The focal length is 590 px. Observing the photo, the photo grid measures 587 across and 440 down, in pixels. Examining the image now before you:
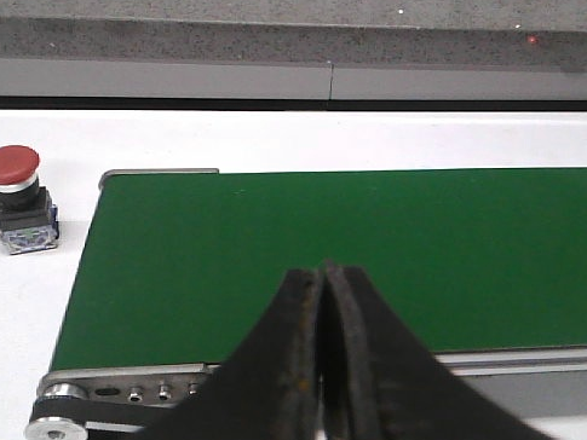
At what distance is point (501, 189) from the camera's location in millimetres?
414

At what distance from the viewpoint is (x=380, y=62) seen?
22.28 inches

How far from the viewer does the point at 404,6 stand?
57.0cm

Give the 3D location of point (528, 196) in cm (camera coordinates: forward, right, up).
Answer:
(41.0, 16.3, 1.6)

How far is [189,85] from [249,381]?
543 mm

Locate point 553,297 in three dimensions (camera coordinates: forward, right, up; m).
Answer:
(0.344, 0.150, -0.045)

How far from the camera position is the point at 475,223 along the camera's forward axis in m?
0.39

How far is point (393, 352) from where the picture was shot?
8.0cm

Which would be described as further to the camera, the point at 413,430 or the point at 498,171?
the point at 498,171

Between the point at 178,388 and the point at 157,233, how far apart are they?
105 mm

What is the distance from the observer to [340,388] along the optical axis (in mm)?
94

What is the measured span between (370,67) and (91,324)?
36.7 centimetres

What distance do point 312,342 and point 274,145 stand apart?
48.2 cm

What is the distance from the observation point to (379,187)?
0.41 m

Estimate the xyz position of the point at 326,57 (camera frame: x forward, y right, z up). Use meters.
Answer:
(0.560, 0.031, 0.156)

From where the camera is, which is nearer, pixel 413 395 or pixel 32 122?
pixel 413 395

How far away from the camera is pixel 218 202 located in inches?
15.66

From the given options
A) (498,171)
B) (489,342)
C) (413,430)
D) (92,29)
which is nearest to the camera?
(413,430)

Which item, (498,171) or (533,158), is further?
(533,158)

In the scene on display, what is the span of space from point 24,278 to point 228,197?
16.1cm

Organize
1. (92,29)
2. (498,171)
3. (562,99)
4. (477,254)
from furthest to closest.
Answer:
(562,99) → (92,29) → (498,171) → (477,254)

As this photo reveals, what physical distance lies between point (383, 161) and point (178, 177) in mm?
212

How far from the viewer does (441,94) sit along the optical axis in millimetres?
604
